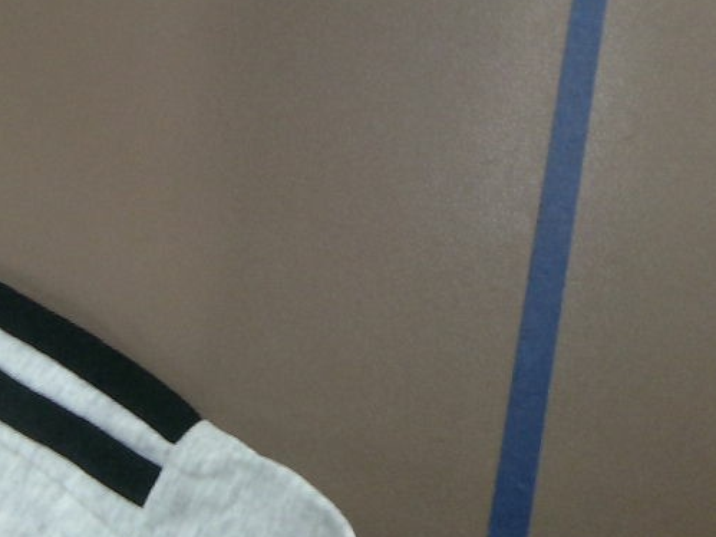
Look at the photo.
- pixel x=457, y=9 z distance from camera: 210 millimetres
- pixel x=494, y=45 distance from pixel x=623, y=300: 86 millimetres
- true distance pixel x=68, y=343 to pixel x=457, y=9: 155 millimetres
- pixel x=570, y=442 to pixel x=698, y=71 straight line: 117 millimetres
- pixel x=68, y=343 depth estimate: 184 millimetres
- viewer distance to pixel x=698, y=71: 203 millimetres
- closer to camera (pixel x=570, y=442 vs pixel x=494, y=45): pixel x=570, y=442
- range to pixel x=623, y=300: 186 millimetres
